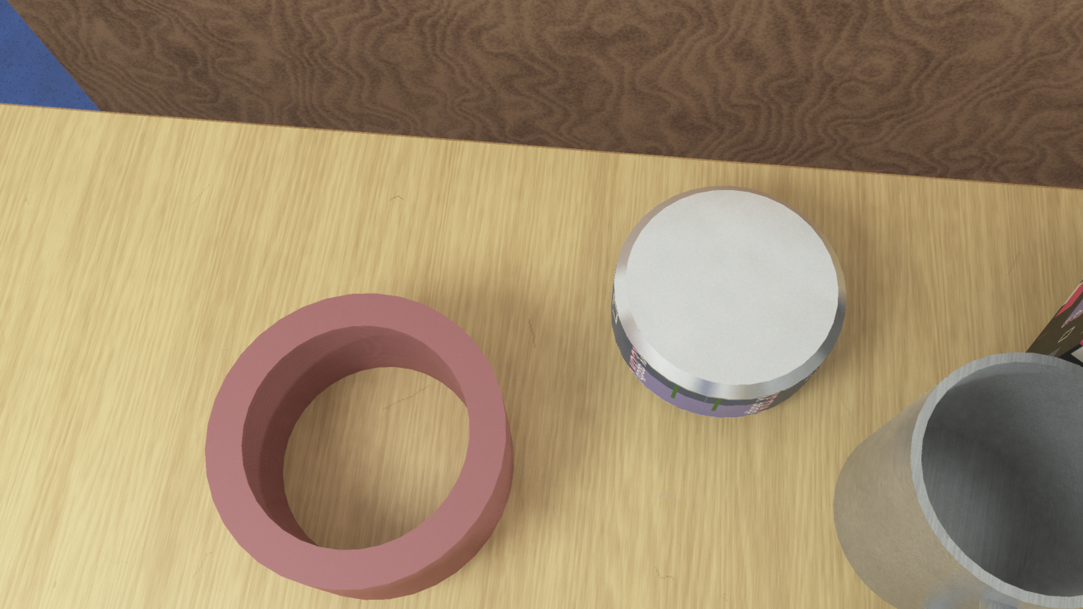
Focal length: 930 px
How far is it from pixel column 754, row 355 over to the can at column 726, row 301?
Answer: 0.023 m
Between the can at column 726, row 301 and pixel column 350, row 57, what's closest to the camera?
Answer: The can at column 726, row 301
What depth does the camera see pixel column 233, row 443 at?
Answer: 0.309 m
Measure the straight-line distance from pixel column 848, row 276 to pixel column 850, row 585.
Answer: 0.121 m
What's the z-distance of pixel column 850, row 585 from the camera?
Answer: 0.333 m
